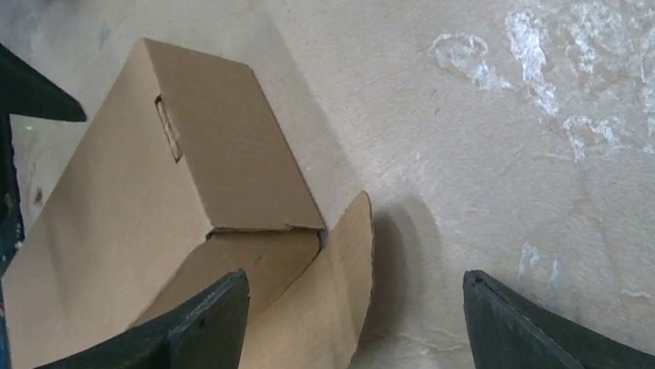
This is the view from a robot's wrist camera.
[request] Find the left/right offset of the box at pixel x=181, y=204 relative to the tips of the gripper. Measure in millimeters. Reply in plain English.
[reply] The left-right offset of the box at pixel x=181, y=204 with respect to the end effector is 58 mm to the left.
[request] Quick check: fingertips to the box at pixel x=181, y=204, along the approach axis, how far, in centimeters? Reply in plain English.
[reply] Looking down the gripper's axis, the fingertips are behind the box at pixel x=181, y=204 by 2.6 cm.
